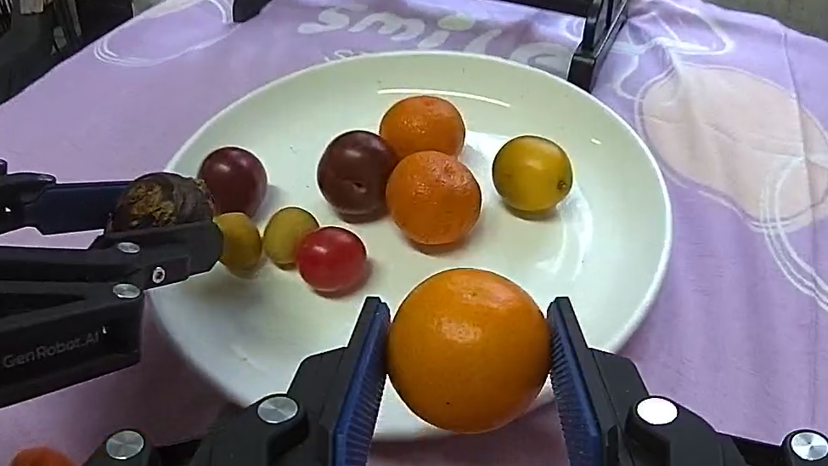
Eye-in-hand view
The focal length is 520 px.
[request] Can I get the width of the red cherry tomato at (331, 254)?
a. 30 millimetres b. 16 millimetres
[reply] a
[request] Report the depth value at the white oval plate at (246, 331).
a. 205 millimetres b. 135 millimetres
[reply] a
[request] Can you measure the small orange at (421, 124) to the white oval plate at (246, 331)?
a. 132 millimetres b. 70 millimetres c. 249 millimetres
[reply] a
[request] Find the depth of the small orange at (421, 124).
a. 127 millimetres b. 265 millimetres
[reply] b
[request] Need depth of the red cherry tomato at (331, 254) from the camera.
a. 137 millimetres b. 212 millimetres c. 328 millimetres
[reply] b
